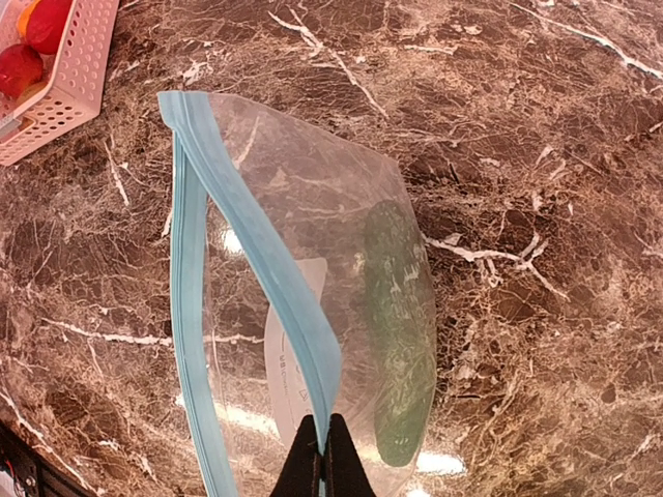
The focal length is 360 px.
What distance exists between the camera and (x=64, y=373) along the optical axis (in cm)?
28.9

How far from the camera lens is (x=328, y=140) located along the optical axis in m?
0.264

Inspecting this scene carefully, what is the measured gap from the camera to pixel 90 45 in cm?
29.0

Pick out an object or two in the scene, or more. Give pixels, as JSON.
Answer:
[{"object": "zipper", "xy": [267, 259]}]

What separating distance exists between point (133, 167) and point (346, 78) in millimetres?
211

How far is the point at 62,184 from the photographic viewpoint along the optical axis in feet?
1.036

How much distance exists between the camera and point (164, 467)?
0.848ft

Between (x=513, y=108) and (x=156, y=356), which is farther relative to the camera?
(x=156, y=356)

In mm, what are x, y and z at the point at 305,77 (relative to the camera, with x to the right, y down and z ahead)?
(-14, -146, 277)

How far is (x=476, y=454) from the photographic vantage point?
0.218 m

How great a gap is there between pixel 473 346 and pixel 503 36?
267 mm

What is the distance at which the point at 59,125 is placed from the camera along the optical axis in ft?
0.992

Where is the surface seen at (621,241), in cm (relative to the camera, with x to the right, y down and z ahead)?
(24.1, -0.6, 21.6)

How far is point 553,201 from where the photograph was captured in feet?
0.757

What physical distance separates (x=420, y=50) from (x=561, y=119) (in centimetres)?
13.4

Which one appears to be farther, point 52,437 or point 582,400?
point 52,437

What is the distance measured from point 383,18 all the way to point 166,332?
33.5 centimetres

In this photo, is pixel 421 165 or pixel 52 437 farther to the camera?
pixel 52 437
